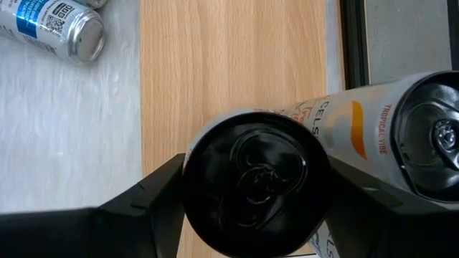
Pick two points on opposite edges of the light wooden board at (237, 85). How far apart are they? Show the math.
Physical span ≈ 19.2 cm
Edges: (141, 87), (325, 85)
Apparent span = sqrt((325 - 141)^2 + (87 - 85)^2) = 184 px
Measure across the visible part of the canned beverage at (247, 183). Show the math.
Physical span ≈ 5.0 cm
Edges: (183, 183), (321, 183)
Apparent span = 321 - 183 = 138 px
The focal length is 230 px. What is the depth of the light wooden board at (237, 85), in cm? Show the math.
Depth = focal length * physical span / apparent span = 230 * 19.2 / 184 = 24.0 cm
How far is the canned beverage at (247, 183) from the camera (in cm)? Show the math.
Depth = focal length * physical span / apparent span = 230 * 5.0 / 138 = 8.3 cm
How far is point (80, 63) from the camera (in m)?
0.239
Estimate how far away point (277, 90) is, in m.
0.246
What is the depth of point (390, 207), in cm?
6.0
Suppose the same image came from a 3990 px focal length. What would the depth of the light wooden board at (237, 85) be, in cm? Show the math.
Depth = focal length * physical span / apparent span = 3990 * 19.2 / 184 = 416.3 cm
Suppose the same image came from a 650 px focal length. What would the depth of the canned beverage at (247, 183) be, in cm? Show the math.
Depth = focal length * physical span / apparent span = 650 * 5.0 / 138 = 23.6 cm
